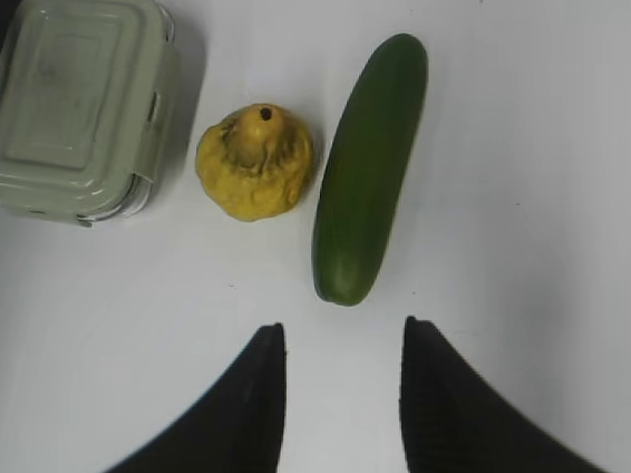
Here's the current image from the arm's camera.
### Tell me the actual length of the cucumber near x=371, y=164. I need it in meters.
In the real world, the longest dimension of the cucumber near x=371, y=164 is about 0.172 meters.

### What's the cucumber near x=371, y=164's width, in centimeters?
Edge to edge, the cucumber near x=371, y=164 spans 4.7 centimeters.

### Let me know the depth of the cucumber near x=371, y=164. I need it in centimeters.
The camera is separated from the cucumber near x=371, y=164 by 31.6 centimeters.

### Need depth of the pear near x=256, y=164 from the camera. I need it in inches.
In camera coordinates, the pear near x=256, y=164 has a depth of 11.6 inches.

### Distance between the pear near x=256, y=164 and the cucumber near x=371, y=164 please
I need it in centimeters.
The straight-line distance between the pear near x=256, y=164 and the cucumber near x=371, y=164 is 6.7 centimeters.

